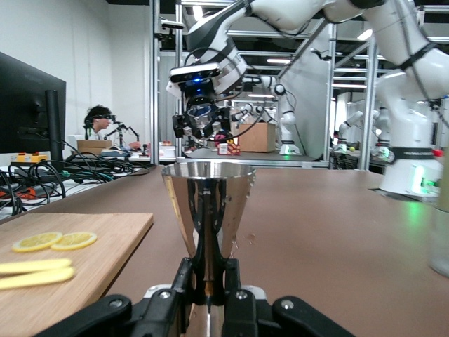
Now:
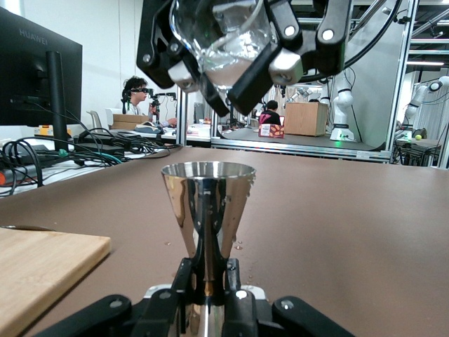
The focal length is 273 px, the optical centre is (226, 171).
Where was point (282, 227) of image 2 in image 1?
[251, 207]
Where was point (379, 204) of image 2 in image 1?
[313, 192]
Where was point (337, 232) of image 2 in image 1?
[286, 207]
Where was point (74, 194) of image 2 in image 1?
[97, 200]
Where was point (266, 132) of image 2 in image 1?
[224, 150]
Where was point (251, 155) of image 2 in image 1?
hidden
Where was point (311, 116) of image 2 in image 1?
[262, 135]
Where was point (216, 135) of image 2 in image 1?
[181, 155]
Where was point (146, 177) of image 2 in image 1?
[143, 187]
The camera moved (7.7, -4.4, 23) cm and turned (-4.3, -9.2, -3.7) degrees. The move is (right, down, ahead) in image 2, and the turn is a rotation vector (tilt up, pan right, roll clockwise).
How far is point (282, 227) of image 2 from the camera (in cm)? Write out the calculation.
Same point in image 1: (251, 207)
Lens distortion: small
Corrected for the turn = (251, 207) rotated by (4.3, 9.2, 3.7) degrees = (294, 190)
Disparity in y = 190 − 227 = -37 px
Pixels from centre = 190 − 171 = 19 px
Depth = (focal length × move down − pixels from centre × move ahead) / disparity = (273 × (-4.4) − 19 × 23) / (-37) = (-1201.2 − 437) / (-37) = -1638.2 / (-37) = 44.3 cm
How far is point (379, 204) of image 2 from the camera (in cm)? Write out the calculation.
Same point in image 1: (313, 192)
Lens distortion: small
Corrected for the turn = (313, 192) rotated by (4.3, 9.2, 3.7) degrees = (363, 180)
Disparity in y = 180 − 204 = -24 px
Pixels from centre = 180 − 171 = 9 px
Depth = (focal length × move down − pixels from centre × move ahead) / disparity = (273 × (-4.4) − 9 × 23) / (-24) = (-1201.2 − 207) / (-24) = -1408.2 / (-24) = 58.7 cm
